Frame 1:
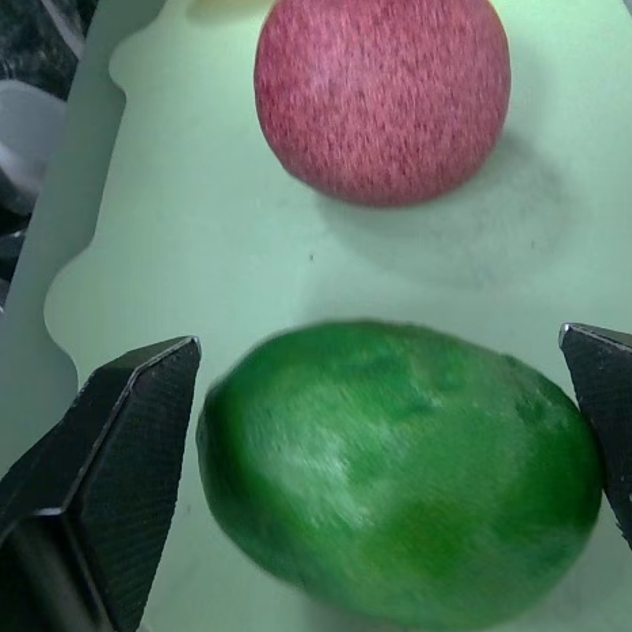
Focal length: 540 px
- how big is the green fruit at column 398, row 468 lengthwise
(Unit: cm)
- 6.1 centimeters
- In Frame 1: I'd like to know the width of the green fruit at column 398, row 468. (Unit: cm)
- 4.2 centimeters
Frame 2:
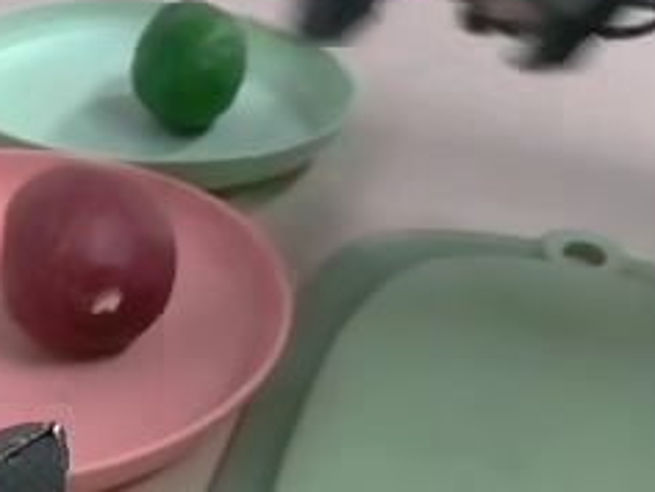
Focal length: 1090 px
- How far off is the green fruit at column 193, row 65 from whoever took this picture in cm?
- 49.0 centimeters
